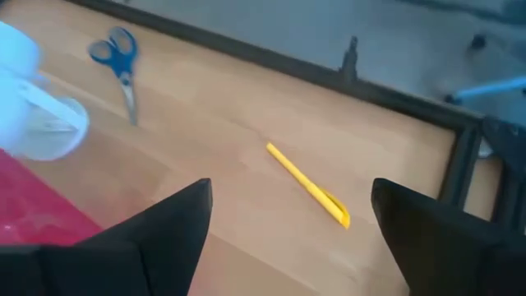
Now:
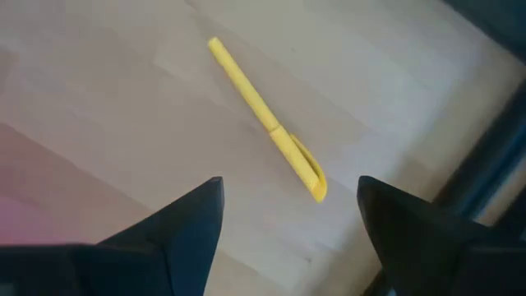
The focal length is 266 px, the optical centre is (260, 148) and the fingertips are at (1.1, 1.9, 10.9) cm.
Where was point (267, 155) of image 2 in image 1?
[306, 203]
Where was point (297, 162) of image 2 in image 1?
[326, 204]
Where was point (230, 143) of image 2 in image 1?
[283, 199]
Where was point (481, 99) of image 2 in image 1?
[433, 154]
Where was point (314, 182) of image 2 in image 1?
[340, 215]
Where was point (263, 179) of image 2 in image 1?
[306, 219]
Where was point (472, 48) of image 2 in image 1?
[413, 128]
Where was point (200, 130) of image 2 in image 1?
[265, 193]
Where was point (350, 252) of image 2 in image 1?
[382, 269]
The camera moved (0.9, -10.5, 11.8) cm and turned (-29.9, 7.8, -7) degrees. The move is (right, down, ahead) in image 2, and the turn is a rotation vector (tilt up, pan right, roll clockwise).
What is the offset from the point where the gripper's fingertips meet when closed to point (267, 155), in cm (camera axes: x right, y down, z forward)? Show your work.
Same point in image 1: (306, 203)
Lens distortion: small
Corrected for the turn = (306, 203) rotated by (29.9, -7.8, 7) degrees = (271, 64)
Disparity in y = 64 - 155 = -91 px
Pixels from centre = 64 - 148 = -84 px
Depth = (focal length * move down - pixels from centre * move ahead) / disparity = (266 * (-10.5) - (-84) * 11.8) / (-91) = (-2793 - (-991.2)) / (-91) = -1801.8 / (-91) = 19.8 cm
Right of the camera = (x - centre x) * depth / focal length = (267 - 260) * 19.8 / 266 = 0.5 cm
Down from the camera = (y - centre y) * depth / focal length = (155 - 148) * 19.8 / 266 = 0.5 cm
From the fingertips = (right, down, depth) - fingertips = (0.5, 0.5, 19.8) - (1.1, 1.9, 10.9) = (-0.6, -1.4, 8.9) cm
If I closed now, would that point be between the fingertips? no
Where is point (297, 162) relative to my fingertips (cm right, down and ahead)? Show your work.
Same point in image 1: (326, 204)
Lens distortion: small
Corrected for the turn = (326, 204) rotated by (29.9, -7.8, 7) degrees = (290, 68)
Disparity in y = 68 - 162 = -94 px
Pixels from centre = 68 - 148 = -80 px
Depth = (focal length * move down - pixels from centre * move ahead) / disparity = (266 * (-10.5) - (-80) * 11.8) / (-94) = (-2793 - (-944)) / (-94) = -1849 / (-94) = 19.7 cm
Right of the camera = (x - centre x) * depth / focal length = (297 - 260) * 19.7 / 266 = 2.7 cm
Down from the camera = (y - centre y) * depth / focal length = (162 - 148) * 19.7 / 266 = 1.0 cm
From the fingertips = (right, down, depth) - fingertips = (2.7, 1.0, 19.7) - (1.1, 1.9, 10.9) = (1.6, -0.9, 8.8) cm
If I closed now, would that point be between the fingertips? no
